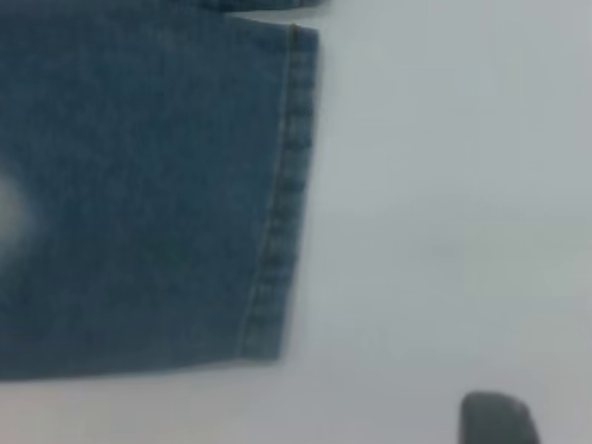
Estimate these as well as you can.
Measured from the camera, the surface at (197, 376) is 44 cm away.
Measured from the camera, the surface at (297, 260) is 47 cm away.
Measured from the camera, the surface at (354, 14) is 55 cm away.
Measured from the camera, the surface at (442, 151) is 50 cm away.
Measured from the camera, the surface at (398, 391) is 43 cm away.
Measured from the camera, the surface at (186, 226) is 48 cm away.
